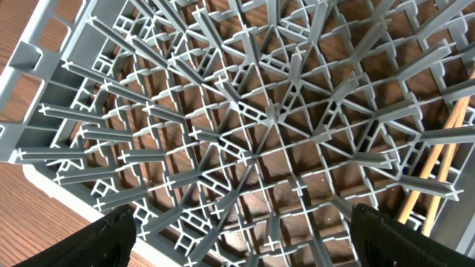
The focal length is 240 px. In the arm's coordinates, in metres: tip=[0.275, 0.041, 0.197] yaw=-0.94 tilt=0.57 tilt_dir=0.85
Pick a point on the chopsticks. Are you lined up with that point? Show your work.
Chopsticks: at (433, 157)
Going straight down, the gripper lands at: (260, 177)
Error right in the image ≈ 0.180 m
Error up in the image ≈ 0.027 m
Image right, in the arm's axes = (cos(yaw), sin(yaw)) = (cos(-0.94), sin(-0.94)) = (0.590, -0.808)
Image up, in the arm's axes = (-sin(yaw), cos(yaw)) = (0.808, 0.590)
Move = error right × image right + error up × image up = 0.180 × (0.590, -0.808) + 0.027 × (0.808, 0.590) = (0.128, -0.130) m
Target = tip + move = (0.275, 0.041) + (0.128, -0.130) = (0.403, -0.089) m
Distance to move = √(0.128² + (-0.130)²) = 0.182 m
Lined up (within 0.02 m)? 0.182 ≥ 0.02, so no
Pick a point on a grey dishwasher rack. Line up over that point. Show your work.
Grey dishwasher rack: at (260, 111)
Going straight down, the gripper lands at: (260, 177)
Error right in the image ≈ -0.001 m
Error up in the image ≈ 0.081 m
Image right, in the arm's axes = (cos(yaw), sin(yaw)) = (cos(-0.94), sin(-0.94)) = (0.590, -0.808)
Image up, in the arm's axes = (-sin(yaw), cos(yaw)) = (0.808, 0.590)
Move = error right × image right + error up × image up = -0.001 × (0.590, -0.808) + 0.081 × (0.808, 0.590) = (0.065, 0.049) m
Target = tip + move = (0.275, 0.041) + (0.065, 0.049) = (0.340, 0.090) m
Distance to move = √(0.065² + 0.049²) = 0.081 m
Lined up before the move (within 0.02 m)? 0.081 ≥ 0.02, so no
